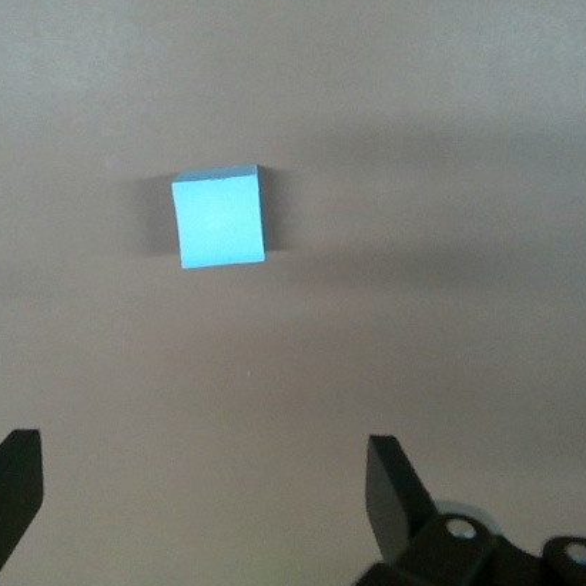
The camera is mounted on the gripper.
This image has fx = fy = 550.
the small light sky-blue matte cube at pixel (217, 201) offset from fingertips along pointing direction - 21.5 cm
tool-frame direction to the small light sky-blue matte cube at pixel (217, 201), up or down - up
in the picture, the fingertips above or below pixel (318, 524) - above
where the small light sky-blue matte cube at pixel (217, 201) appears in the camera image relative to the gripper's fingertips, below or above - above
